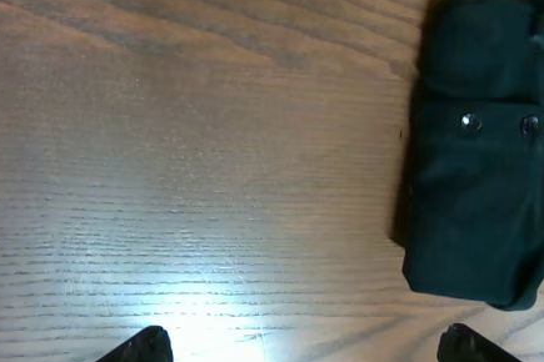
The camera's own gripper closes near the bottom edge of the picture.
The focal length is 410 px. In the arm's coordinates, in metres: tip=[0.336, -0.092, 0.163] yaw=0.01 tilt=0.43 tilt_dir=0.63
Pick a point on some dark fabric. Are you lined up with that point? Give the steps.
Dark fabric: at (508, 177)
Spot straight below the gripper: (207, 200)
Error right in the picture ≈ 0.188 m
Error up in the picture ≈ 0.014 m
Picture right, in the arm's axes = (cos(yaw), sin(yaw)) = (cos(0.01), sin(0.01)) = (1.000, 0.010)
Picture up, in the arm's axes = (-sin(yaw), cos(yaw)) = (-0.010, 1.000)
Move = error right × picture right + error up × picture up = 0.188 × (1.000, 0.010) + 0.014 × (-0.010, 1.000) = (0.188, 0.016) m
Goal = tip + move = (0.336, -0.092) + (0.188, 0.016) = (0.524, -0.076) m
Distance to move = √(0.188² + 0.016²) = 0.189 m
Lined up (within 0.02 m)? 0.189 ≥ 0.02, so no
